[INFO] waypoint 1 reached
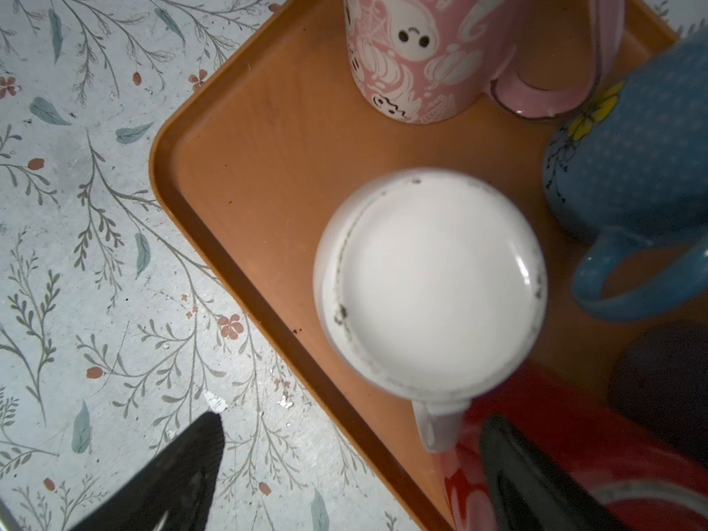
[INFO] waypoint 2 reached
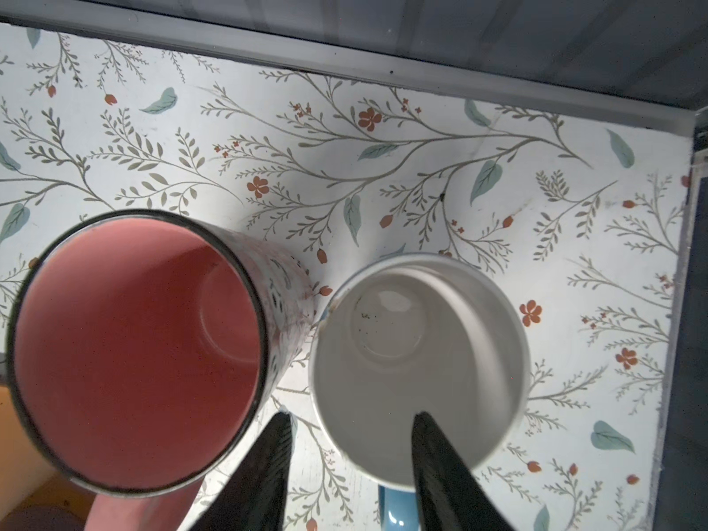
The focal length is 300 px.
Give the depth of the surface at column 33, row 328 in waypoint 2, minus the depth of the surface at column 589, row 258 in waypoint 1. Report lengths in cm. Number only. -4.8
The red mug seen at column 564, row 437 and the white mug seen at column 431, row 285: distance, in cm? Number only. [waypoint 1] 7.9
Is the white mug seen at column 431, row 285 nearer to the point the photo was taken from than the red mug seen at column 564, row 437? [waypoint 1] Yes
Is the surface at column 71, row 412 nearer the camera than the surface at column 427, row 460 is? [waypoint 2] No
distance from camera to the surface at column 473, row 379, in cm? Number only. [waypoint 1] 7.3
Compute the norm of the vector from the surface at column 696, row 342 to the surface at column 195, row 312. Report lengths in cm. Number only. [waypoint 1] 26.6
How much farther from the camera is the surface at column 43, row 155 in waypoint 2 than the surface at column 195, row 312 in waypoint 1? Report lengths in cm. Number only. 2.9
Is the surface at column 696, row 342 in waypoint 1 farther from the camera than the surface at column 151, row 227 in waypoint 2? Yes
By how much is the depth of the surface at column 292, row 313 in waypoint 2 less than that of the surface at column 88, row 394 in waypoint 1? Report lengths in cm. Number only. 5.5
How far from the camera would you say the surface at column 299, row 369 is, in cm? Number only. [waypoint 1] 17.1
